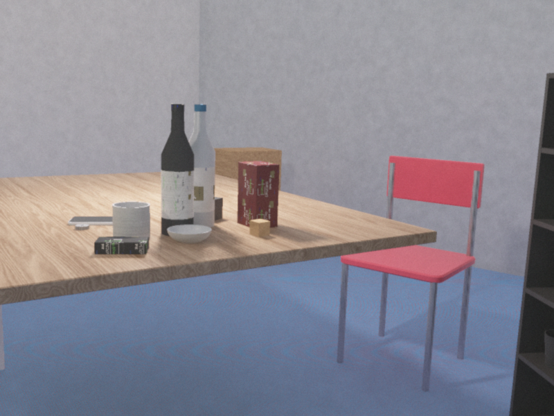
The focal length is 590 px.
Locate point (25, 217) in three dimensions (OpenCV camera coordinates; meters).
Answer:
(-0.649, 0.024, 1.516)

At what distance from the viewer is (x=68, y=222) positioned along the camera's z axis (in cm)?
144.3

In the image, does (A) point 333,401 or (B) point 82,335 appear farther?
(B) point 82,335

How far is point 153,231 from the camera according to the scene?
4.611 ft

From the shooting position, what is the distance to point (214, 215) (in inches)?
58.51

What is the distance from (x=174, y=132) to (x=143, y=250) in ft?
0.982

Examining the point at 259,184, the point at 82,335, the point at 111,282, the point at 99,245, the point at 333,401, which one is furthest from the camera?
the point at 82,335

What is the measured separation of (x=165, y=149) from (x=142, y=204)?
0.136m

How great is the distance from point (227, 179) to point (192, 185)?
3.292 ft

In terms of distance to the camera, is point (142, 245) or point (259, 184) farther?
point (259, 184)

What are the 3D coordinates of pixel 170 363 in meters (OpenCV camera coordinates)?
(-0.437, 0.639, 2.417)

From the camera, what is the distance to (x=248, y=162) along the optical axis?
149.3 centimetres

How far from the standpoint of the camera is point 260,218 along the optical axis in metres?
1.463

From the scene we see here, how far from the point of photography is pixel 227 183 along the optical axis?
7.441 ft

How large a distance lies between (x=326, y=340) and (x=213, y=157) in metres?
1.510

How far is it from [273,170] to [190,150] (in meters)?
0.227

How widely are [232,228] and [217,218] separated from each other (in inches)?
4.37

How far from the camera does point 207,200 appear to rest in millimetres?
1449

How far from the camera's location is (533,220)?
1934 mm

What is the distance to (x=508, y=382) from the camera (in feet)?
7.707

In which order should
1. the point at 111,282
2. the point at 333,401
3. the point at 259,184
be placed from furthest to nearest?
the point at 333,401
the point at 259,184
the point at 111,282

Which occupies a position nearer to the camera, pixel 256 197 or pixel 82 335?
pixel 256 197

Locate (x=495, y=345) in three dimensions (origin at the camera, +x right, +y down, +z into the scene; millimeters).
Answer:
(1007, 634, 2712)
